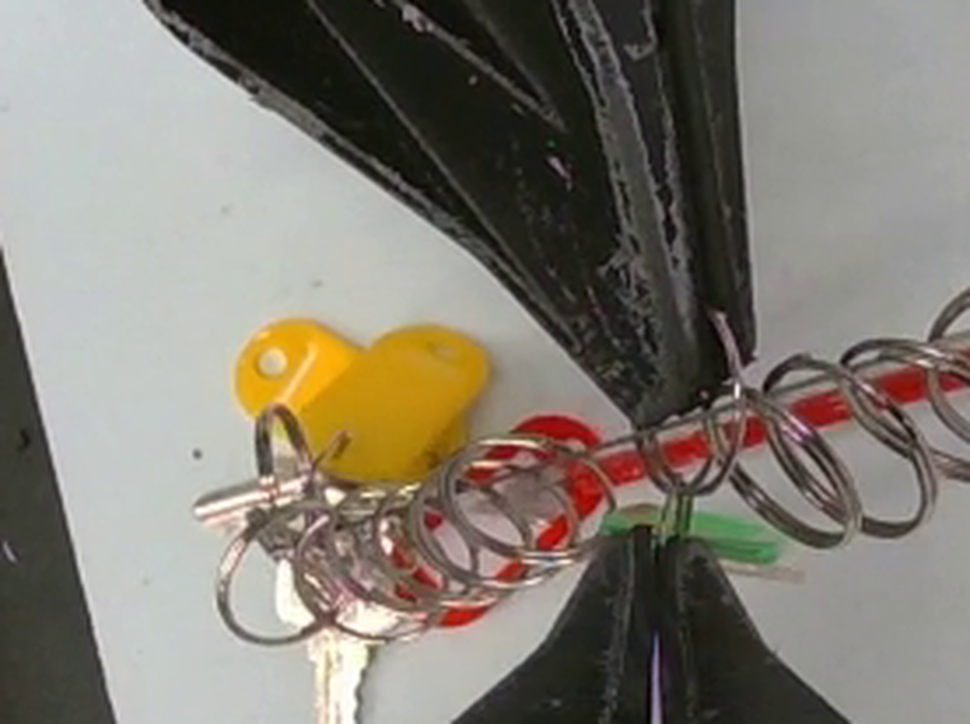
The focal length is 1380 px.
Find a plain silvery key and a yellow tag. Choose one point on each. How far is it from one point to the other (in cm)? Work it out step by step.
Plain silvery key: pixel (330, 704), depth ~ 26.3 cm
Yellow tag: pixel (376, 393), depth ~ 25.8 cm
Difference in the image plane ~ 6.1 cm
Depth difference = 26.3 - 25.8 = 0.5 cm
Straight-line distance = sqrt(difference in the image plane**2 + depth difference**2) = sqrt(6.1**2 + 0.5**2) = 6.1 cm
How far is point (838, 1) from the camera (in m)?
0.28
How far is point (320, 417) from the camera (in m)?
0.26
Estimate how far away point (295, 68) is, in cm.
15.5
